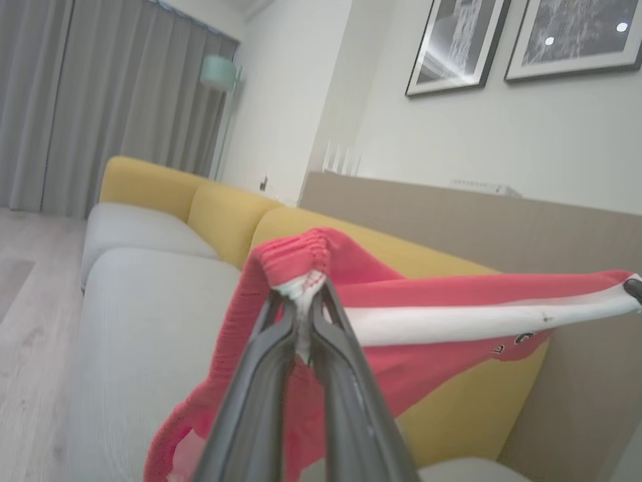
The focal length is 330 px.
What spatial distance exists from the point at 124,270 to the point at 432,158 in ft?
4.265

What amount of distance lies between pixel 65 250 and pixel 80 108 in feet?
4.863

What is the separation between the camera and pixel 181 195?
243.1 centimetres

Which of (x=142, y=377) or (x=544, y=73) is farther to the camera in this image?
(x=544, y=73)

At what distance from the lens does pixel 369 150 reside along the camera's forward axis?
184.6 cm

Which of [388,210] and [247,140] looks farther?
[247,140]

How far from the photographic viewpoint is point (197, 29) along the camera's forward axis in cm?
308.6

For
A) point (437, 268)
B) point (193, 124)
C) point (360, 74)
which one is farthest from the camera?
point (193, 124)

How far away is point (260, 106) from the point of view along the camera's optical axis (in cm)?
255.9

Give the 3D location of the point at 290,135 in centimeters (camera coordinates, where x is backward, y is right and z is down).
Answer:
(-205.5, -19.2, -65.4)

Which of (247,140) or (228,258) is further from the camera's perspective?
(247,140)

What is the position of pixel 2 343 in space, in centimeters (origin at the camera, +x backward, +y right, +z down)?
(-95.1, -103.6, 33.3)

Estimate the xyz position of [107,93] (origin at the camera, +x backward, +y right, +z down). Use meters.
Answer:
(-2.765, -1.874, -1.300)

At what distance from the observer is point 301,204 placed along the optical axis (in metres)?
1.834

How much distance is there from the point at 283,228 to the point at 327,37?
1280 millimetres

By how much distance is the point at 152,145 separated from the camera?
10.024 ft

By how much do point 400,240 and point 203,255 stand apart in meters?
0.908

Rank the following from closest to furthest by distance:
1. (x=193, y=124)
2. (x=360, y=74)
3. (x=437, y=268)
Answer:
(x=437, y=268), (x=360, y=74), (x=193, y=124)

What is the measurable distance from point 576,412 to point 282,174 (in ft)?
5.754

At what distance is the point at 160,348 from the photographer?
2.000ft

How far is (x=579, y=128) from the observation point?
3.471 feet

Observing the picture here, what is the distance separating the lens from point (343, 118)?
1.875m

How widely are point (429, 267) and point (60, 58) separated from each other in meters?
3.320
